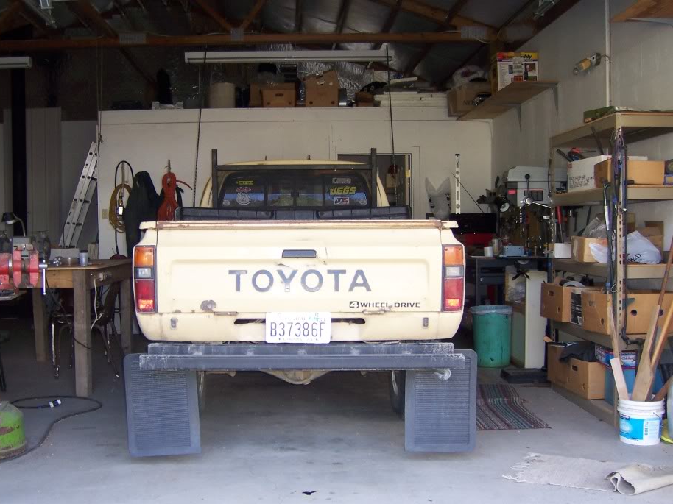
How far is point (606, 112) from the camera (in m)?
4.785
